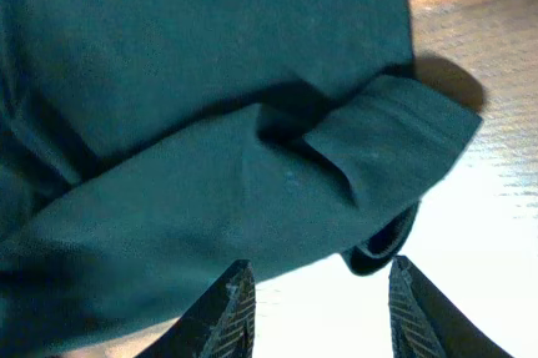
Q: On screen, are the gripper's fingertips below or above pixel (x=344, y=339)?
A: Above.
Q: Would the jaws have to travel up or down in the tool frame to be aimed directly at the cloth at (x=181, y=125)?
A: Down.
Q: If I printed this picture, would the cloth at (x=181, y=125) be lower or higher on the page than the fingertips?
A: Higher.
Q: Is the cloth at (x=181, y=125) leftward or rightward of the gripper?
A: Left.
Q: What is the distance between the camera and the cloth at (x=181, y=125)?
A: 26.4 centimetres.
